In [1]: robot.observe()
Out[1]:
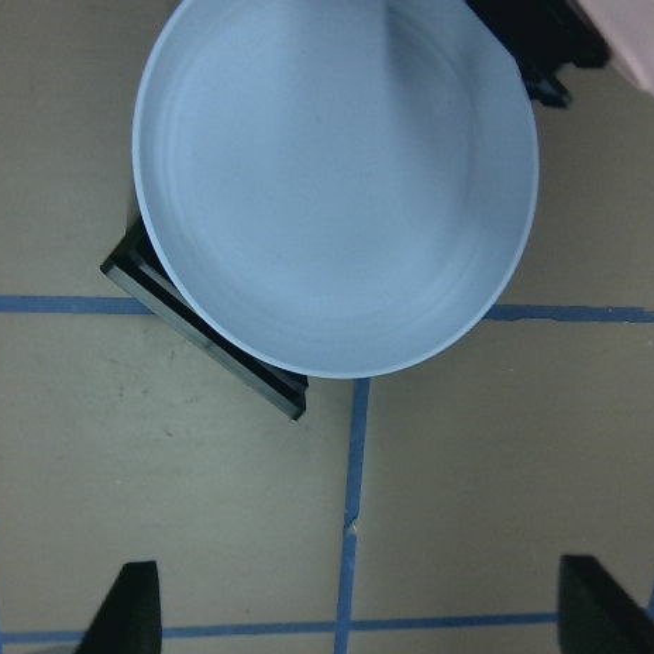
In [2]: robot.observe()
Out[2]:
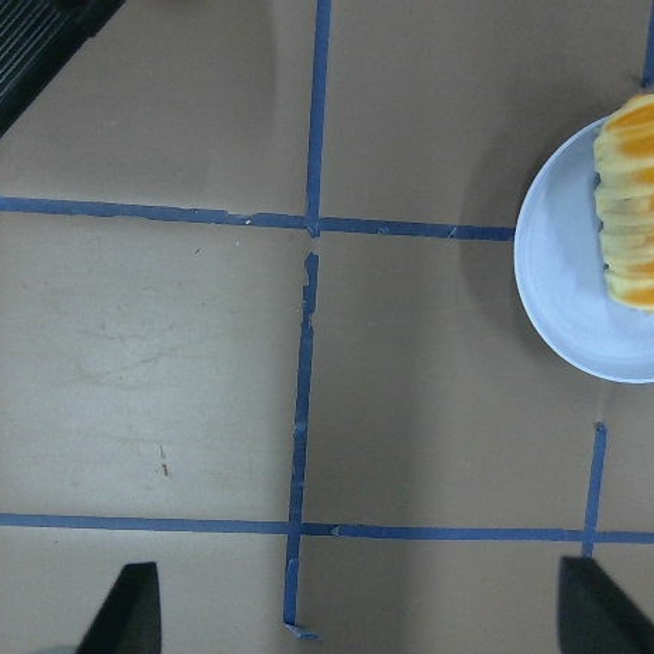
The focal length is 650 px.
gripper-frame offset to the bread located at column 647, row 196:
22.0 cm to the right / 12.4 cm up / 29.2 cm forward
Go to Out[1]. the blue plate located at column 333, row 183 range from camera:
33.3 cm
